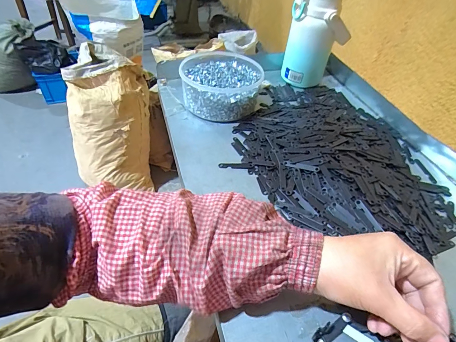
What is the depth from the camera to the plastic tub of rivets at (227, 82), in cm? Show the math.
Edge pixels: (179, 74), (264, 74)
Actual size across the view ~ 16.3 cm
Size in pixels = 264 - 179 = 85 px
Focal length ~ 290 px
Distance = focal length * actual size / size in pixels = 290 * 16.3 / 85 = 55.6 cm
